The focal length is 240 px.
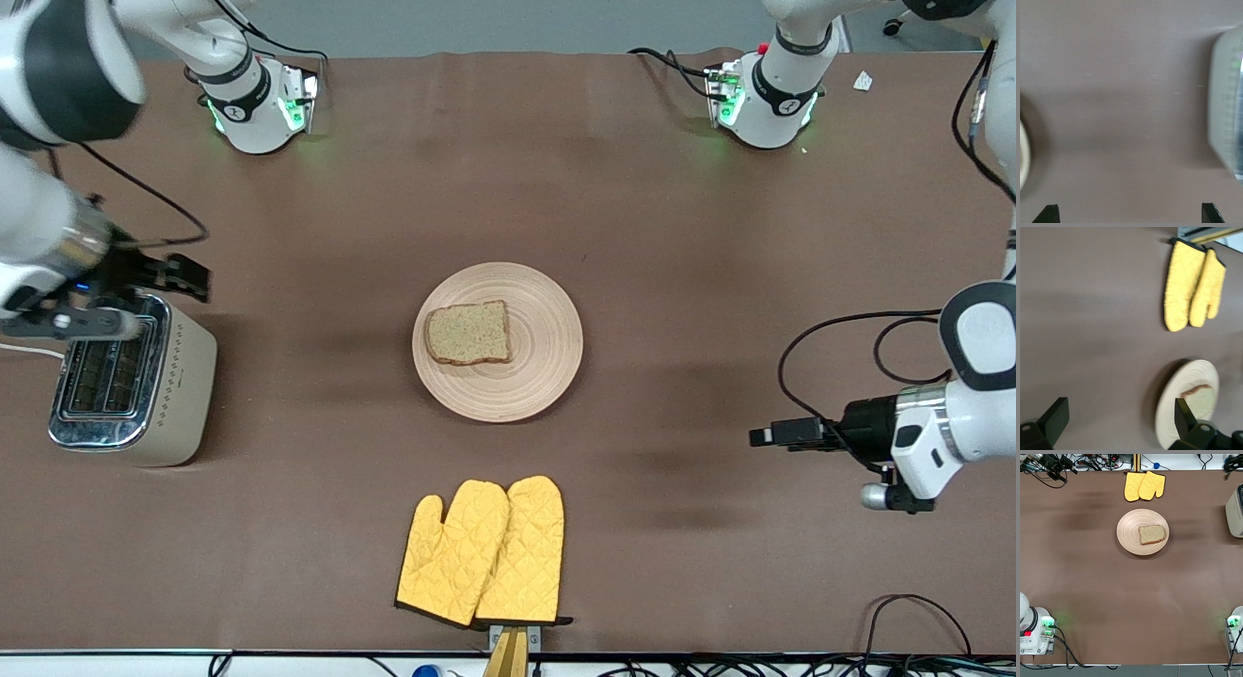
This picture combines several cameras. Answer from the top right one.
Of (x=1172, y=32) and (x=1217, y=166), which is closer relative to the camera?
(x=1172, y=32)

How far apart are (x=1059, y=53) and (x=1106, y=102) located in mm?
131

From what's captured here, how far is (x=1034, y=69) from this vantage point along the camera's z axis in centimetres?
49.4

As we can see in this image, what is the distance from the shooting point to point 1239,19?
44.8cm

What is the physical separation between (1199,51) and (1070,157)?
0.345m

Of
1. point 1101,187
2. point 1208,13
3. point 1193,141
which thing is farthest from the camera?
point 1101,187

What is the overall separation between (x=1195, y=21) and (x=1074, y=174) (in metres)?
0.404

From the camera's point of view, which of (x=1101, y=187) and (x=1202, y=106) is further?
(x=1101, y=187)

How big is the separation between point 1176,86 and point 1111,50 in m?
0.145

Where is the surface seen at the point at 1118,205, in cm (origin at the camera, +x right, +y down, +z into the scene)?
(-2.8, 21.2, 53.8)

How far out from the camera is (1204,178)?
1.681 feet

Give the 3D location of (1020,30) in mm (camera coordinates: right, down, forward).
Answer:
(-212, -155, 481)

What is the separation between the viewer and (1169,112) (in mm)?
491

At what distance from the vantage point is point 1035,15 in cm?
47.4

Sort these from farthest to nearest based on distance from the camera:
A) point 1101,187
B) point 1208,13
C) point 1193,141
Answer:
point 1101,187 > point 1193,141 > point 1208,13

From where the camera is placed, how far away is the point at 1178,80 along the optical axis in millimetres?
477

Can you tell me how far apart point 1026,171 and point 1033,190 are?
73 mm

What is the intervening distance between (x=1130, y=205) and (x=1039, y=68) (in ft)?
1.145

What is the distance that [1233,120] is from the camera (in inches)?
12.82

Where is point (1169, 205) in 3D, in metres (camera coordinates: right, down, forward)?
(0.085, 0.213, 0.530)

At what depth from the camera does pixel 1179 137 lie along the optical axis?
49.9cm

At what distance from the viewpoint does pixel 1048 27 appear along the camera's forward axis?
47.7cm
